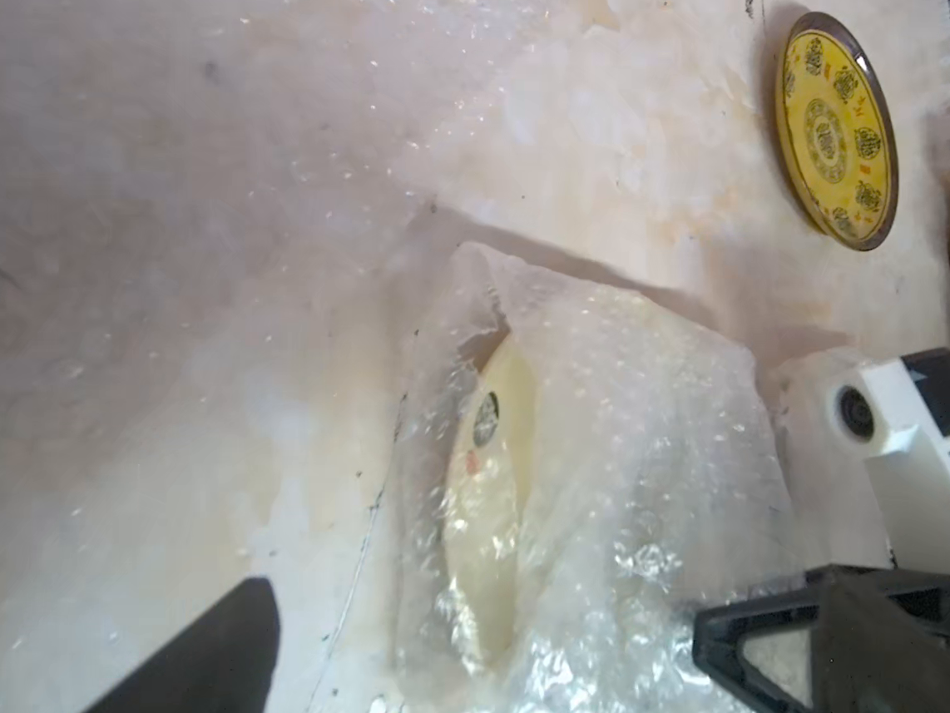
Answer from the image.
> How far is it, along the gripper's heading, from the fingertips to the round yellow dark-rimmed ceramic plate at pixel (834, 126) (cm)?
34.3 cm
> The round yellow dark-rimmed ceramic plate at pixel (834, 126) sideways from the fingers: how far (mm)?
right by 206 mm
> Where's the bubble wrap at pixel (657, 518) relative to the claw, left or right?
right
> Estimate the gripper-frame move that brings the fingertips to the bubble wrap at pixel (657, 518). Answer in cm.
right by 3.8 cm / down by 6.1 cm / forward by 7.4 cm
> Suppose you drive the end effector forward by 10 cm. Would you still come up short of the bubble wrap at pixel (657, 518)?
no
